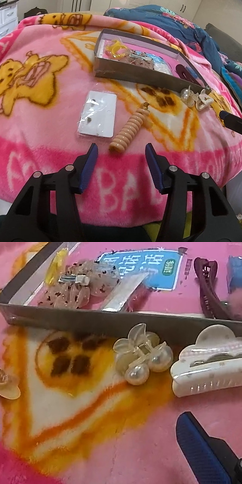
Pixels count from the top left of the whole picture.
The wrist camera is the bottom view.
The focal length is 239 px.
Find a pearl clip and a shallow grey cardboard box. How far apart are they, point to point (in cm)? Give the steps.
Pearl clip: pixel (140, 359), depth ≈ 17.6 cm
Shallow grey cardboard box: pixel (128, 324), depth ≈ 20.1 cm
Difference across the image ≈ 2.9 cm
Depth difference = 20.1 - 17.6 = 2.5 cm
Total distance = √(difference across the image² + depth difference²) = √(2.9² + 2.5²) = 3.8 cm
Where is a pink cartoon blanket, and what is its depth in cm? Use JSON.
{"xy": [109, 483], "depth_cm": 14.3}
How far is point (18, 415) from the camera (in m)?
0.21
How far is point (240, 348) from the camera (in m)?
0.15
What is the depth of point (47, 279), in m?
0.31
